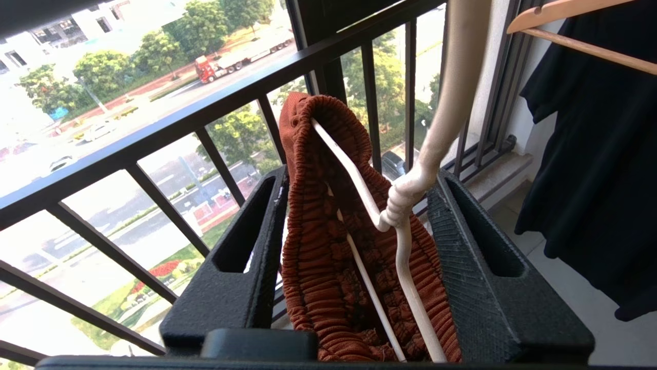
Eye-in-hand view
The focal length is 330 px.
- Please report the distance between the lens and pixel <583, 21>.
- Around 21.2 in
